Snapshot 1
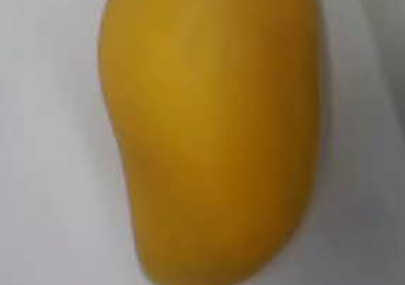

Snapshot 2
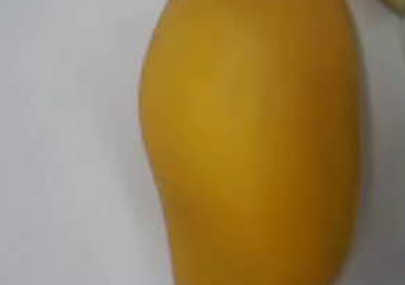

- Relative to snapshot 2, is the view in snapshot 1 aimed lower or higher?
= lower
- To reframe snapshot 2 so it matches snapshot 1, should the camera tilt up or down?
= down
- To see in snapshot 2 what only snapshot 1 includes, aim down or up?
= down
